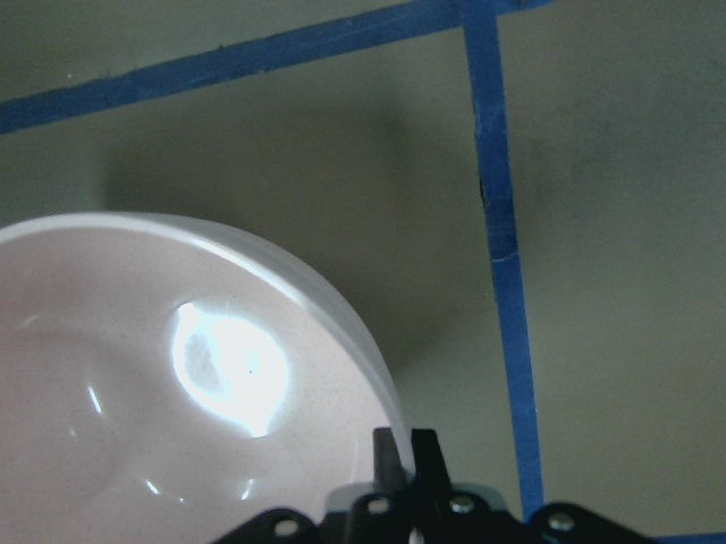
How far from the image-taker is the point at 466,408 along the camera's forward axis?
0.705 ft

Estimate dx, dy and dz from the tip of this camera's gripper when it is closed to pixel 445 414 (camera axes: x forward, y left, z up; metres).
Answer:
(0.058, -0.020, 0.000)

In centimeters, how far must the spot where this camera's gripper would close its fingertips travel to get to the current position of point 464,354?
5.8

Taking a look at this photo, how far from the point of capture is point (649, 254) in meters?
0.181

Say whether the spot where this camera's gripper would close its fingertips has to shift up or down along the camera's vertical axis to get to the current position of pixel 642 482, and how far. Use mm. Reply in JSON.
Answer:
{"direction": "down", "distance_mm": 31}

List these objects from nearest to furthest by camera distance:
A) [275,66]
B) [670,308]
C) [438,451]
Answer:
[438,451]
[275,66]
[670,308]

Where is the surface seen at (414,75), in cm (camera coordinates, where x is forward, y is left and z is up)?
(16.5, -1.4, 6.1)

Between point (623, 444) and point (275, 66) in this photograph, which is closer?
point (275, 66)

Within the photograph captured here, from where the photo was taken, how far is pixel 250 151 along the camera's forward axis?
180 millimetres

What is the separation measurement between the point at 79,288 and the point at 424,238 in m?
0.117

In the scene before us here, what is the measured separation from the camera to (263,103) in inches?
6.81

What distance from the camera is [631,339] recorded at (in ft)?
0.639

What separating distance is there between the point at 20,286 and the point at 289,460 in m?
0.108

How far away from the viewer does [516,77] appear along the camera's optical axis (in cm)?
16.3

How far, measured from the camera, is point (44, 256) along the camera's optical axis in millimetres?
163

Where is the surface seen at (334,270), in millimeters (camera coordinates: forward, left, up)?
(195, 13, -1)

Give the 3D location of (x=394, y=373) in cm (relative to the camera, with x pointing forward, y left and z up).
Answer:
(21.0, -1.0, -4.2)

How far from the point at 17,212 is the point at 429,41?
0.541 feet

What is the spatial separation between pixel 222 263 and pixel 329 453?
0.252 ft

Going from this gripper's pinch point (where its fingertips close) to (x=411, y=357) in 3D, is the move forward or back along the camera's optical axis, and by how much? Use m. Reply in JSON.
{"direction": "forward", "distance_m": 0.048}

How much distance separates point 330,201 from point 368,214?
14mm

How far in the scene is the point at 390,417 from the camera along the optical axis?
0.138 metres

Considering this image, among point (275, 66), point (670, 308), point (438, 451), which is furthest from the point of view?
point (670, 308)

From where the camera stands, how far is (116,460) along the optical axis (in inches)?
7.55

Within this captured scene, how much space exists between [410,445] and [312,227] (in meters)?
0.085

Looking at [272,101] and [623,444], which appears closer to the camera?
[272,101]
